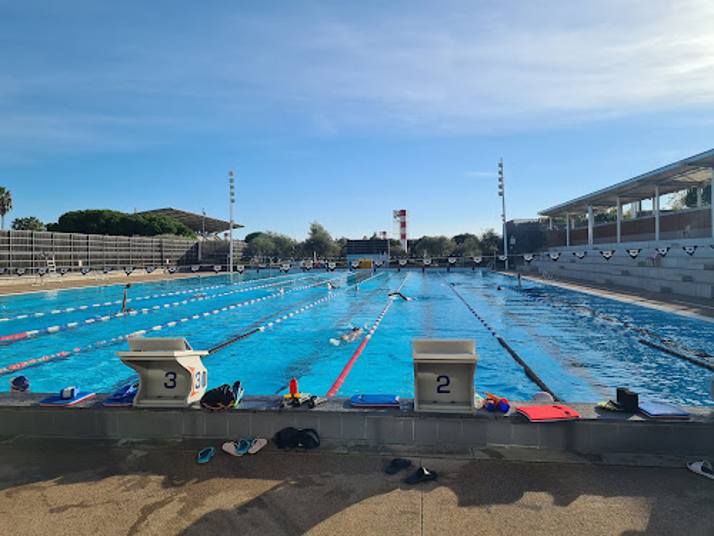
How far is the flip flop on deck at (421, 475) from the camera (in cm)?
315.4
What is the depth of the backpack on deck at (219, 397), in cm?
402.3
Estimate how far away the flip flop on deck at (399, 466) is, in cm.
332.6
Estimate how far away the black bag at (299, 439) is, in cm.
367.6
